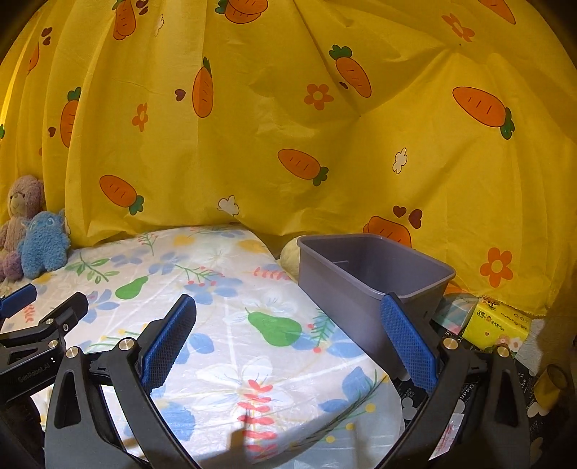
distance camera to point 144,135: 46.9 centimeters
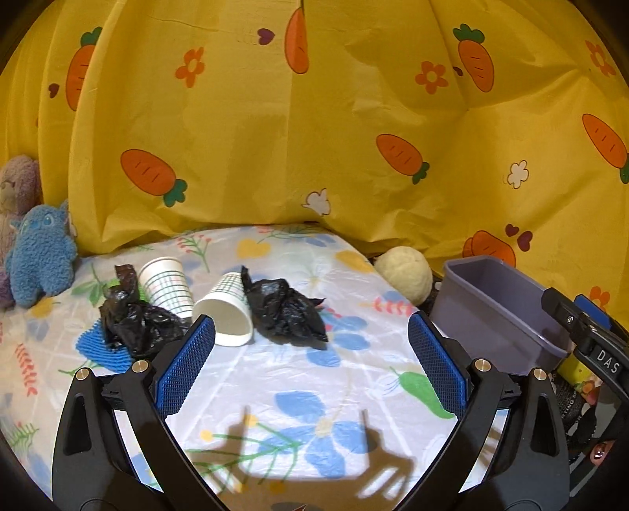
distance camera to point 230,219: 46.1 centimeters
